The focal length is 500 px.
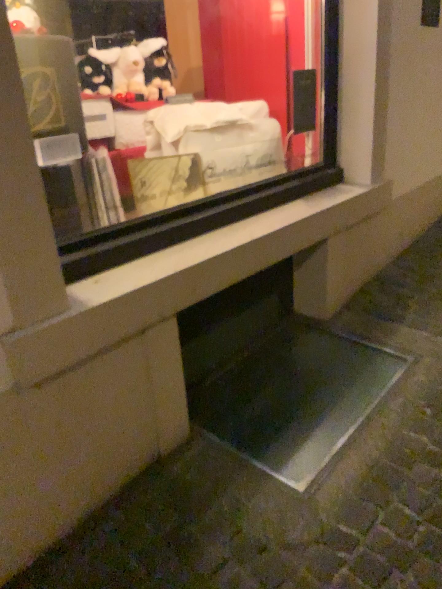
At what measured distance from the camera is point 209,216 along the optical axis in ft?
6.63

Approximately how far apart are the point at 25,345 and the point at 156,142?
153cm

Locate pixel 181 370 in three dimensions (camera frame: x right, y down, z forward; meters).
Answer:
(-0.16, 0.35, 2.13)

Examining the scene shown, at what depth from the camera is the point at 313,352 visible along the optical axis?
236 cm

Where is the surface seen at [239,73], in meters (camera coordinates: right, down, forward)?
(0.12, -1.30, 3.01)

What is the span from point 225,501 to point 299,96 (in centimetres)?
209

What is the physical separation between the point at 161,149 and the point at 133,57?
638 millimetres

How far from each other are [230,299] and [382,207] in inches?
44.8

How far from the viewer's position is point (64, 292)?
4.68 feet

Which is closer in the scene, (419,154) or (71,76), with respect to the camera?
(71,76)

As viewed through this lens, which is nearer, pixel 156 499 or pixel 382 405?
pixel 156 499

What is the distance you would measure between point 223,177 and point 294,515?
1.52 meters

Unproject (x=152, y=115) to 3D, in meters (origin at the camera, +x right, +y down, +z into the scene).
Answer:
(-0.34, -0.87, 2.50)

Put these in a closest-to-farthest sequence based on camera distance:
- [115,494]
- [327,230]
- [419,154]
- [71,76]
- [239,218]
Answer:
[71,76], [115,494], [239,218], [327,230], [419,154]

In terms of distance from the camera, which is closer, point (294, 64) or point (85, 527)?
point (85, 527)

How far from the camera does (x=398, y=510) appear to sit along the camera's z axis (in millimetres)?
1541

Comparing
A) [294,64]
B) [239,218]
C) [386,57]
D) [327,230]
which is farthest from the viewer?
[294,64]

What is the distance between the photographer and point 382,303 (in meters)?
2.66

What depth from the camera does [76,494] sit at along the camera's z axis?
5.12ft

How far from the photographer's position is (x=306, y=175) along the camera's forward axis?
251 centimetres

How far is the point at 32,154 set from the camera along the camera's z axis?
48.0 inches

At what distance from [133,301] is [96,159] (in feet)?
2.24

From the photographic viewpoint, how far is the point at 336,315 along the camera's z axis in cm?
261
